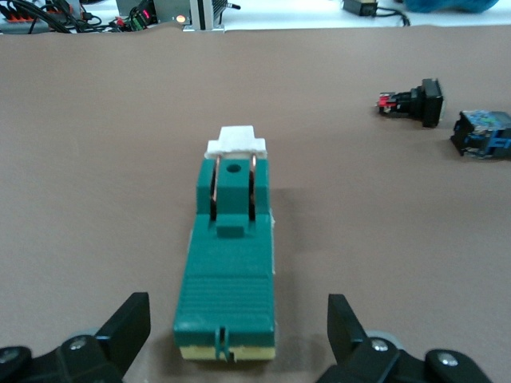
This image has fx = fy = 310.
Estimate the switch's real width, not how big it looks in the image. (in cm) around 4.4 centimeters
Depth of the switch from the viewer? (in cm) around 14.8 centimeters
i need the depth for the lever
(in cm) around 20.0 centimeters
